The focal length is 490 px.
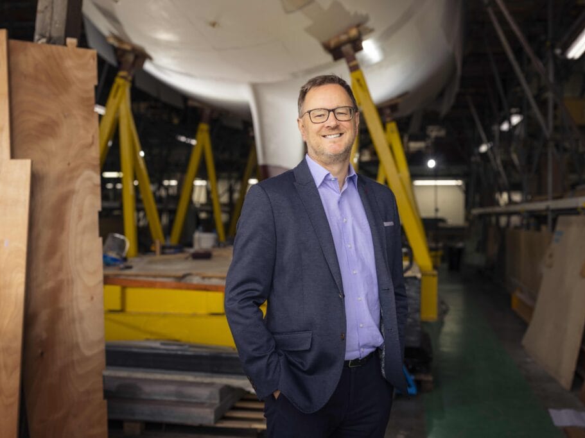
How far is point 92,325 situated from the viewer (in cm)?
250

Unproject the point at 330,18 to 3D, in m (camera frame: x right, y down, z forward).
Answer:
(0.33, -1.73, 4.19)

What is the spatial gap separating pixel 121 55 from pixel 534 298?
588 cm

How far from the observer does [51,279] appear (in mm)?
2416

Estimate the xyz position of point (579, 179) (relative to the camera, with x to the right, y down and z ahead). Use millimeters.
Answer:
(3825, -522, 6535)

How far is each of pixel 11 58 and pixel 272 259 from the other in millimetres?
1772

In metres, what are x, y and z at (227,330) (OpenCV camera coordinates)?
(-0.51, 0.87, 3.79)

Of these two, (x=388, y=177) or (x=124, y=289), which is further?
(x=388, y=177)

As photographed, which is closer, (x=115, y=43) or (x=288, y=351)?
(x=288, y=351)

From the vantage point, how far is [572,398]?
12.8 ft

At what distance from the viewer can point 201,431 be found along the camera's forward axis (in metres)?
3.12

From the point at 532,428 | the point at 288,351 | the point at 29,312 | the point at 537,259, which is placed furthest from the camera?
the point at 537,259

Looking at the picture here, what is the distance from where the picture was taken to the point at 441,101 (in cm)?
814

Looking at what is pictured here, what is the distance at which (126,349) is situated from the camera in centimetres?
351

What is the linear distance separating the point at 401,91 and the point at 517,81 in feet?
14.7

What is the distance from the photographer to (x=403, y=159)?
7596 mm

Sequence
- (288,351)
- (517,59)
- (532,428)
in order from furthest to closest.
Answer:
(517,59), (532,428), (288,351)

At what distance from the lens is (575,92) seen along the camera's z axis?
14.1 m

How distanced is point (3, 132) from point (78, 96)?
436mm

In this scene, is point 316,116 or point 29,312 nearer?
point 316,116

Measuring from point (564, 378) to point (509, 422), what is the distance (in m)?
1.03

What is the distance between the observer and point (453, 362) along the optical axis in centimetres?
486

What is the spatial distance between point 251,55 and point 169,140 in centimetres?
1092
